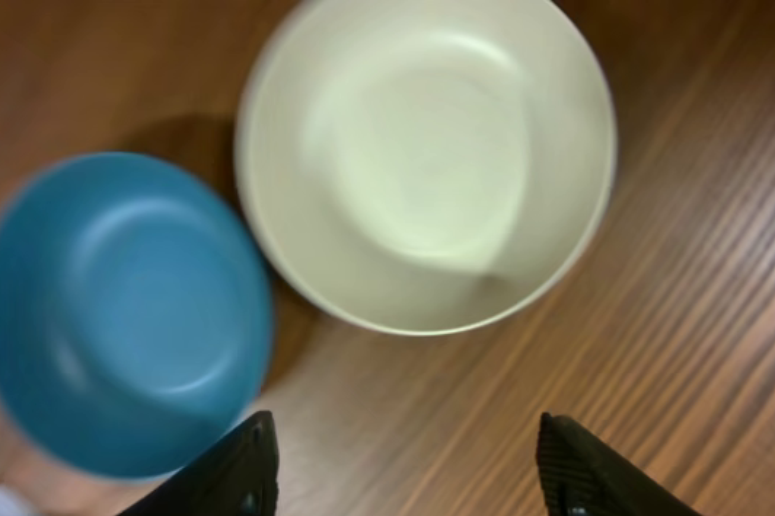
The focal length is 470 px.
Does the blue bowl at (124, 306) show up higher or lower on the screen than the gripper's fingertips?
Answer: higher
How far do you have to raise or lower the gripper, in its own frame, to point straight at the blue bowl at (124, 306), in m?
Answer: down 0.097 m
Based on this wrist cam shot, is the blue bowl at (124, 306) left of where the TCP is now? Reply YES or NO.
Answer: YES
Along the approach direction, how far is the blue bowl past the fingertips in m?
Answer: 0.216 m
